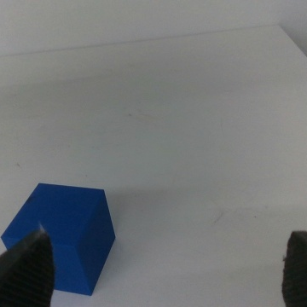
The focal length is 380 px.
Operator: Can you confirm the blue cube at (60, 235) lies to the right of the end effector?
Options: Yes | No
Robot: No
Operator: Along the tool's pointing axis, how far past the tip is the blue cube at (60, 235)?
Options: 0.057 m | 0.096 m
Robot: 0.096 m
